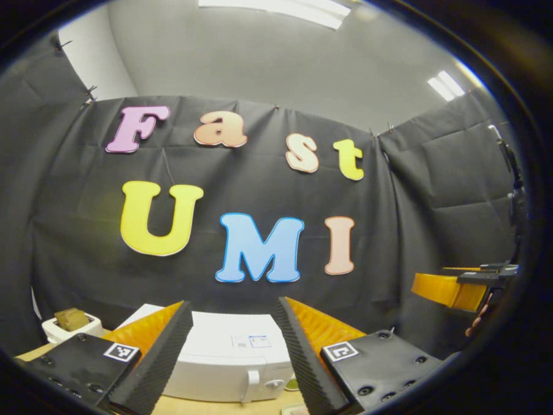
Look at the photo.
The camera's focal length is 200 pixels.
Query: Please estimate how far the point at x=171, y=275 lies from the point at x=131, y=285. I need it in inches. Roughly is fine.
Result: Roughly 7 in.
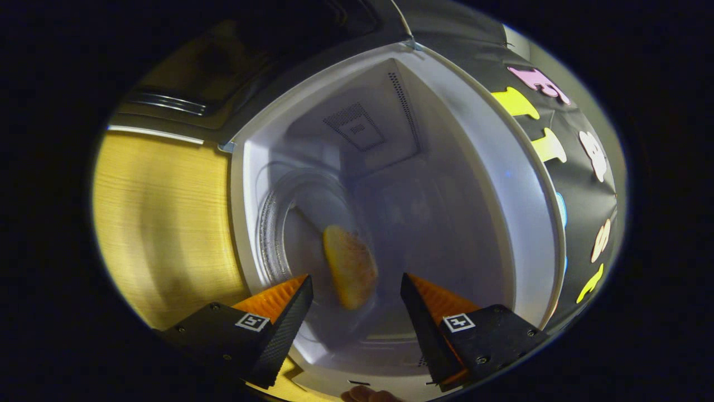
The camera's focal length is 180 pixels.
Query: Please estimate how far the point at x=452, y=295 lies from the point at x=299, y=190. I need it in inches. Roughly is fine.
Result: Roughly 8 in.
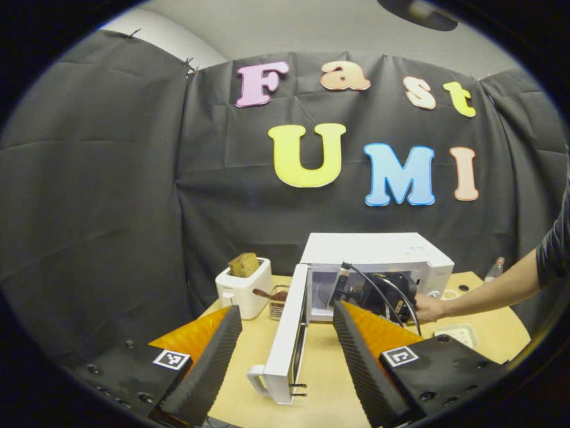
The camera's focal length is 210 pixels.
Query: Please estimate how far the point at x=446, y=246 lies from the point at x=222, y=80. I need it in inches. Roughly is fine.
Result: Roughly 60 in.
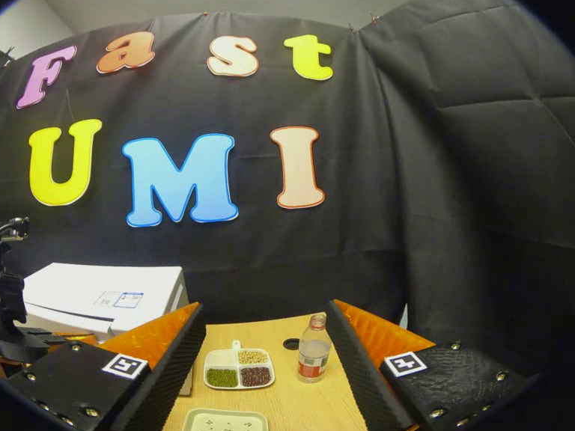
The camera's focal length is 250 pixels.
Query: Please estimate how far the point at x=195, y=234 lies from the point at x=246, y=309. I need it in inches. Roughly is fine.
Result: Roughly 13 in.
